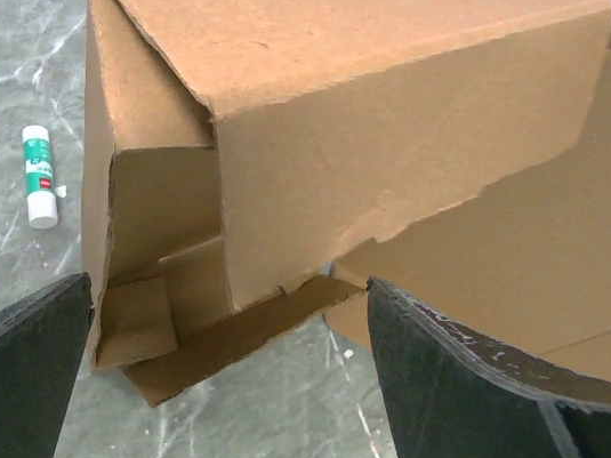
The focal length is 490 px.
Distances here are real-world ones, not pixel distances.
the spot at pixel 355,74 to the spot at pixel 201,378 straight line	9.4 in
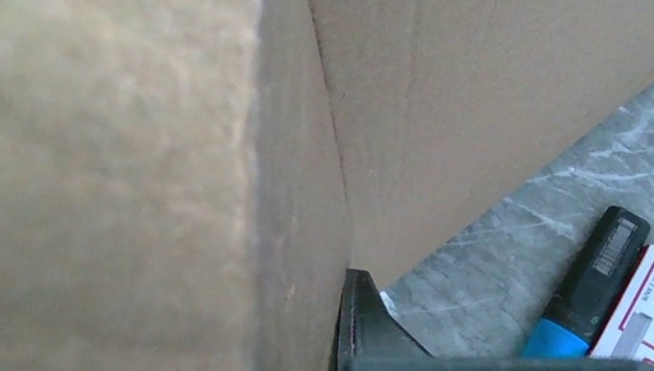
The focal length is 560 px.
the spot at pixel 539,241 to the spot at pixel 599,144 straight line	2.7 in
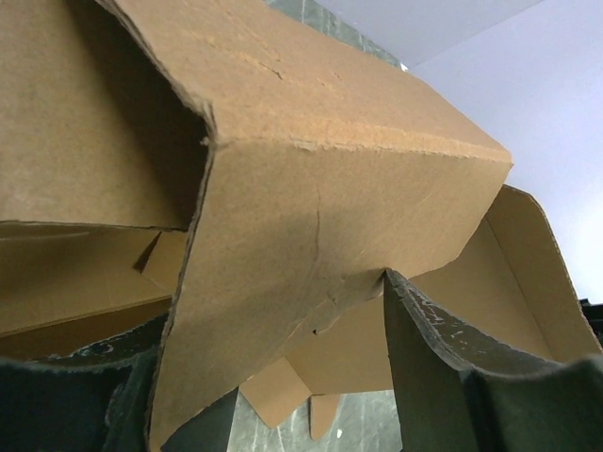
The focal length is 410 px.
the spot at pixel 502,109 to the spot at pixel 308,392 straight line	26.9 in
